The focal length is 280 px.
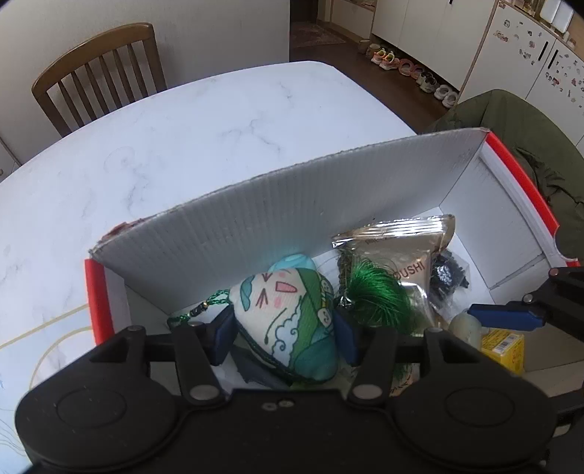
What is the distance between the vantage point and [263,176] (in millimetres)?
126

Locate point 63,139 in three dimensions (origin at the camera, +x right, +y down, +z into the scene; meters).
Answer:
(-0.358, -0.161, 0.305)

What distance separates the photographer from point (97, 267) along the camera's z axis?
0.11m

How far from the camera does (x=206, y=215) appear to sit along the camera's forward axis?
0.13 metres

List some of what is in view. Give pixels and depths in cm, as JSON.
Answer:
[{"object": "green plush charm", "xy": [289, 314], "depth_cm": 13.1}, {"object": "white cardboard box", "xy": [293, 203], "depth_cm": 15.2}, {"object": "marble tabletop", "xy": [182, 126], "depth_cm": 30.2}]

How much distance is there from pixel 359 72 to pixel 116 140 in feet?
6.44

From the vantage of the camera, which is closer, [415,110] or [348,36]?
[415,110]

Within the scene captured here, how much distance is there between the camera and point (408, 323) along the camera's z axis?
14.4cm

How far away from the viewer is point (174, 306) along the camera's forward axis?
18.6 centimetres

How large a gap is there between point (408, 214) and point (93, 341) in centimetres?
30.3

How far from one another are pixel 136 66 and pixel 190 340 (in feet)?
3.18

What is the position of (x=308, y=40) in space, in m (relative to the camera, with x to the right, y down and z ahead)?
(0.153, -1.727, 1.981)

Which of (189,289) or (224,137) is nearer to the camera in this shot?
(189,289)

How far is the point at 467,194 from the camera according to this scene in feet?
0.69

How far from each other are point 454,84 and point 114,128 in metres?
1.98

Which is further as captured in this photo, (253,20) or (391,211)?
(253,20)

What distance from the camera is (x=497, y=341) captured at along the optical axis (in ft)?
0.47

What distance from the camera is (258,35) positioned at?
894 mm
